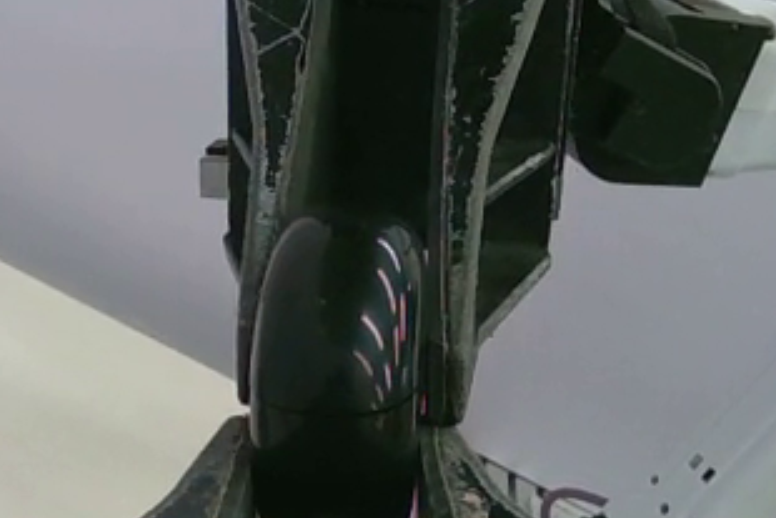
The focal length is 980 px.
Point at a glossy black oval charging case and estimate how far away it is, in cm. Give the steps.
Position in the image: (334, 381)
Edge pixels: (254, 390), (414, 395)
Span in the image = √((414 − 254)² + (395 − 390)²) = 160 px
Real span ≈ 2.1 cm
Distance = focal length × real span ÷ span in the image = 980 × 2.1 ÷ 160 = 12.9 cm
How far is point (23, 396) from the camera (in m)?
0.644
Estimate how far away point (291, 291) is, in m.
0.129
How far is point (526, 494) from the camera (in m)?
0.859
